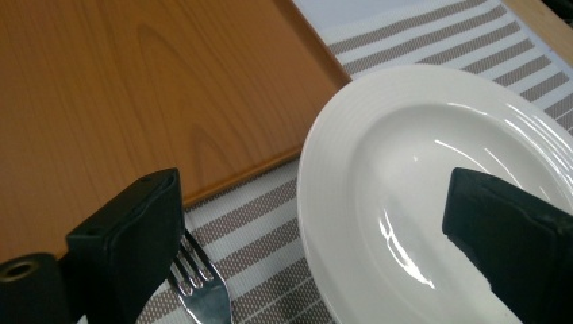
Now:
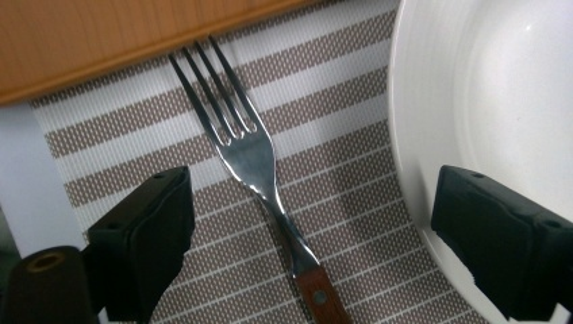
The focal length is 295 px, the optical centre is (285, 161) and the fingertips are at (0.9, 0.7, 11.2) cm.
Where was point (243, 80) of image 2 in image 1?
[200, 239]
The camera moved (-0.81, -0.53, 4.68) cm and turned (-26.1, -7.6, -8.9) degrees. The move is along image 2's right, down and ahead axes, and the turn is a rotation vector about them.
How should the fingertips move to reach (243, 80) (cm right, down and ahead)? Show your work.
Match in image 1: (200, 239)
Lens distortion: small, but the shift is too small to rely on once the turn is undone
Estimated depth: about 13.2 cm
Right of the camera = (x - centre x) * depth / focal length = (243 - 285) * 13.2 / 295 = -1.9 cm
Down from the camera = (y - centre y) * depth / focal length = (80 - 161) * 13.2 / 295 = -3.6 cm
From the fingertips = (right, down, depth) - fingertips = (-1.9, -3.6, 13.2) - (0.9, 0.7, 11.2) = (-2.8, -4.3, 2.0) cm
If I closed now, would that point be between the fingertips? no
